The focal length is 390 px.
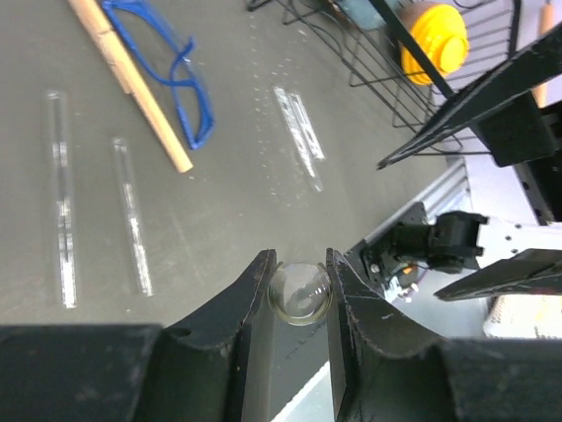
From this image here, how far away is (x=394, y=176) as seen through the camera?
2.154 feet

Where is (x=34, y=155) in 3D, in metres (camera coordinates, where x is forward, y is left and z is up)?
(0.314, 0.197, 0.044)

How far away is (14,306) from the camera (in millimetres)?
306

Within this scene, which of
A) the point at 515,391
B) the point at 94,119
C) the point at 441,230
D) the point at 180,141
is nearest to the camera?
the point at 515,391

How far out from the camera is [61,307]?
0.33 m

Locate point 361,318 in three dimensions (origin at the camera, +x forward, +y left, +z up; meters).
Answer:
(0.081, -0.017, -0.023)

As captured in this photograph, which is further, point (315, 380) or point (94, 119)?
point (315, 380)

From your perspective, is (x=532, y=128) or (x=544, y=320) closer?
(x=532, y=128)

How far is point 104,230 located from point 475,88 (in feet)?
1.03

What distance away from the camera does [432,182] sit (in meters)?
0.75

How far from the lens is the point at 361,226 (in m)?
0.59

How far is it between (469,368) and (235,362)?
4.6 cm

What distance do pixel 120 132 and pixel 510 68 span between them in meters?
0.31

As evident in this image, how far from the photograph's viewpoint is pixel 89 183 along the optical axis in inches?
13.44

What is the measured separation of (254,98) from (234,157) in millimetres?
78

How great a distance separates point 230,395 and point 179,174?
1.156 ft

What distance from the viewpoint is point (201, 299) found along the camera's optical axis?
414mm

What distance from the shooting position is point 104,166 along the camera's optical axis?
1.146ft

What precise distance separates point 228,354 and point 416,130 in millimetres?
709

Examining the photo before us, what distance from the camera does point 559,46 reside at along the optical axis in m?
0.17

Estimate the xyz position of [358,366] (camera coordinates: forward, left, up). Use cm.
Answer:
(7.0, -1.4, -2.9)

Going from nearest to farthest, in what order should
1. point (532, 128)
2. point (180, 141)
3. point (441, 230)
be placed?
point (532, 128) → point (180, 141) → point (441, 230)

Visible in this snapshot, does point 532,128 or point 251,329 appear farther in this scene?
point 532,128
